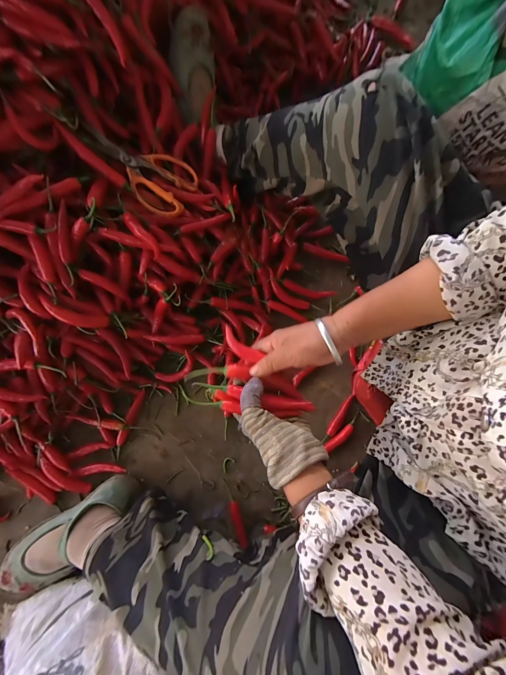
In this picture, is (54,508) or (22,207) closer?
(22,207)

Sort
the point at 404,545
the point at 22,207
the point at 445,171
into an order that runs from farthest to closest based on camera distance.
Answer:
the point at 22,207 > the point at 445,171 > the point at 404,545

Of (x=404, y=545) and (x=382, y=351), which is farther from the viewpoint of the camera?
(x=382, y=351)

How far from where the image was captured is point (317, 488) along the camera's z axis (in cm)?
25.8

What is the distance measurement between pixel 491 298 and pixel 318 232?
1.150 ft

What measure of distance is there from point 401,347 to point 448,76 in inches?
15.11

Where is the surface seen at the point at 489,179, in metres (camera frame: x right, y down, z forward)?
(0.390, -0.259, 0.447)

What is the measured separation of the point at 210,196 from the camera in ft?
1.48

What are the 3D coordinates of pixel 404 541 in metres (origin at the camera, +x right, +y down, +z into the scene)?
(0.151, 0.203, 0.270)

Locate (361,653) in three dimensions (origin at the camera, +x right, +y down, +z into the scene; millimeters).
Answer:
(77, 223, 193)

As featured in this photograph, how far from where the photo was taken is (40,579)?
398 mm

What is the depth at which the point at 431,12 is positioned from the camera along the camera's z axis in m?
0.61

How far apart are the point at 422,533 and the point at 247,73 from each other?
759 millimetres

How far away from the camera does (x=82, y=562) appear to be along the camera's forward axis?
14.30 inches

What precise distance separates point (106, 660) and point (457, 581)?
34.9cm

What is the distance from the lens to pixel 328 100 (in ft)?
1.07

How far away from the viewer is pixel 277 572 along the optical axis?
0.27 metres

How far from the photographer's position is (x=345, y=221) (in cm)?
39.5

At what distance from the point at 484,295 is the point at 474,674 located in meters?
0.27

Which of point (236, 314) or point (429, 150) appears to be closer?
point (429, 150)

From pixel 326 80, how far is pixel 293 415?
28.11 inches

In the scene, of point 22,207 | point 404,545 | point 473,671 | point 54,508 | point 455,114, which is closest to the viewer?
point 473,671

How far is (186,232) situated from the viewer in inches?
17.28
